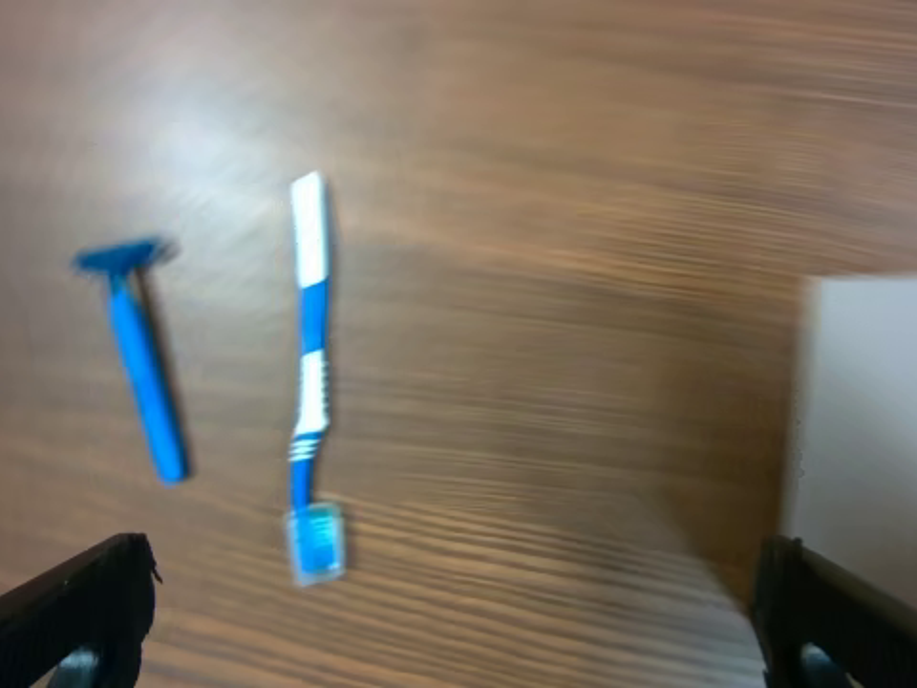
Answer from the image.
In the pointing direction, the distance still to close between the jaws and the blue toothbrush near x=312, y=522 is 154 mm.
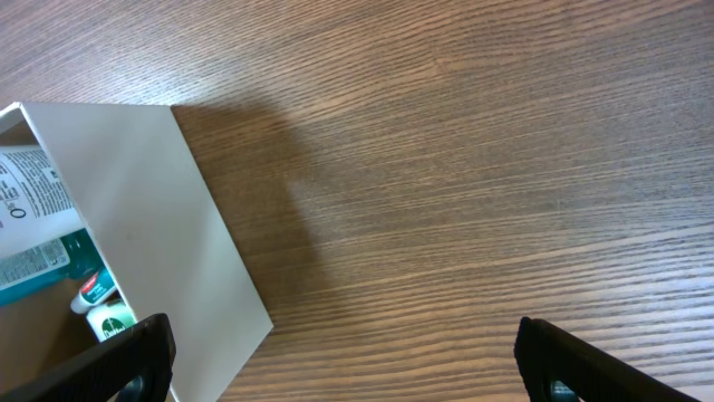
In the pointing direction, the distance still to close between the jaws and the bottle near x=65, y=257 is 143 mm.
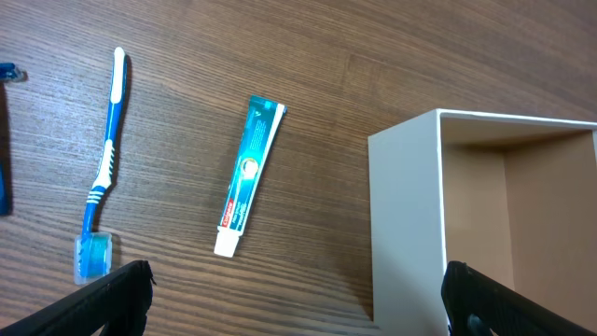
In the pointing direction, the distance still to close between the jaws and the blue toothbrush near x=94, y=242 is 106 mm.
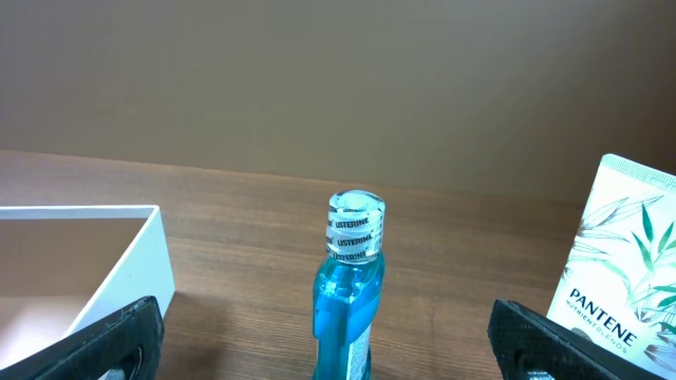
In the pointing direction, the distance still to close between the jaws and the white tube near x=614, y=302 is 51 mm.
